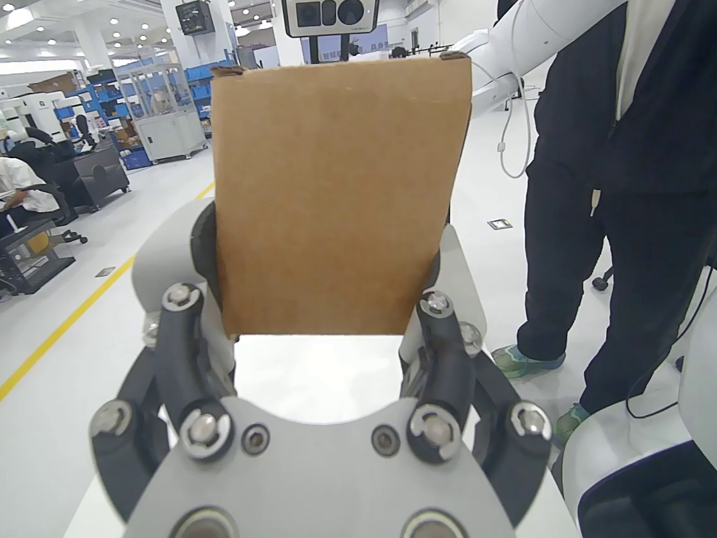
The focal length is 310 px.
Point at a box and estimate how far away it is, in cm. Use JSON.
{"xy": [335, 164], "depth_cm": 10.3}
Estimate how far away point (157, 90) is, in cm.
552.7
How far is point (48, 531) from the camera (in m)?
0.873
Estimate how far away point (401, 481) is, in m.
0.055
